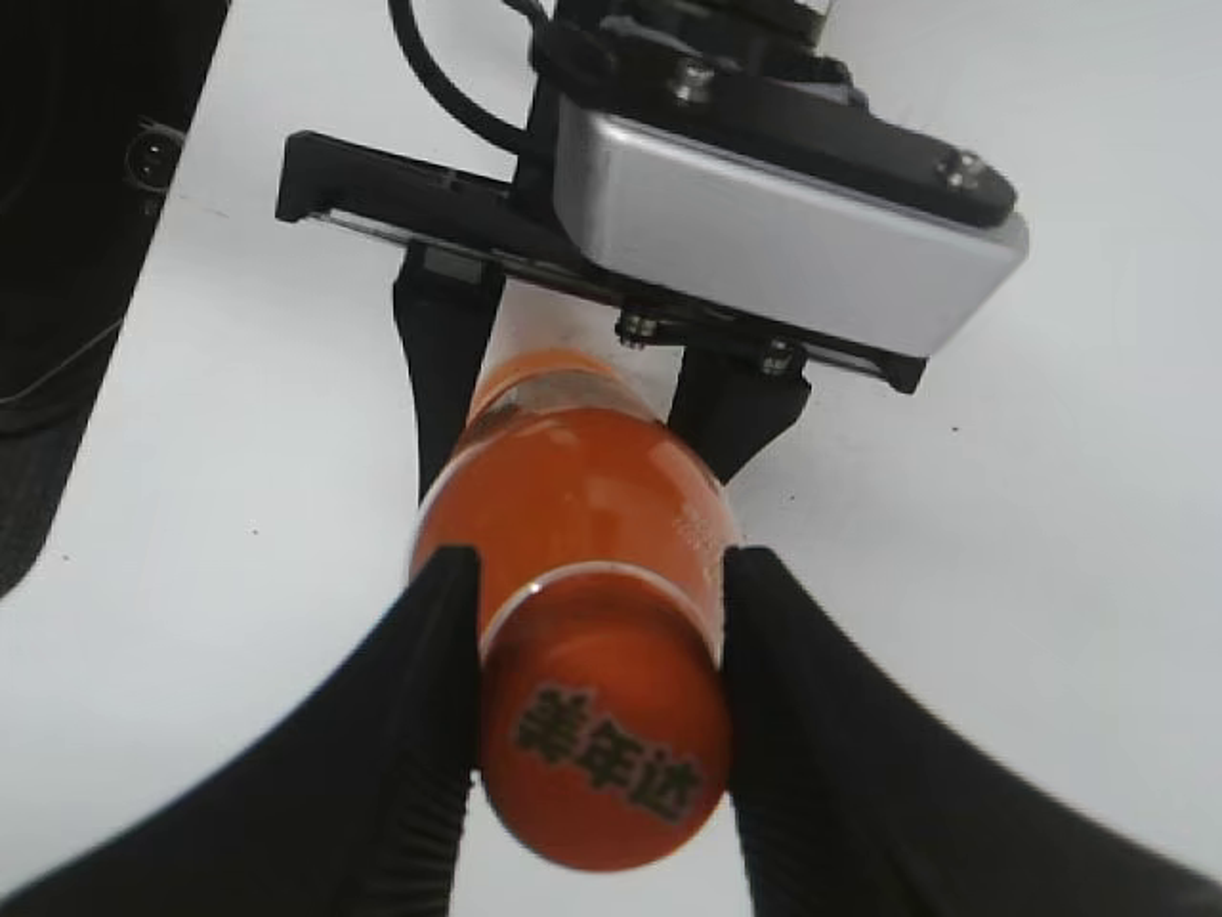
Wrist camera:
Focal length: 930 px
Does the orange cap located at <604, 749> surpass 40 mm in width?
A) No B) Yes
A)
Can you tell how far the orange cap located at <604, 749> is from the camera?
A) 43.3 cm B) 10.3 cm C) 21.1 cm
B)
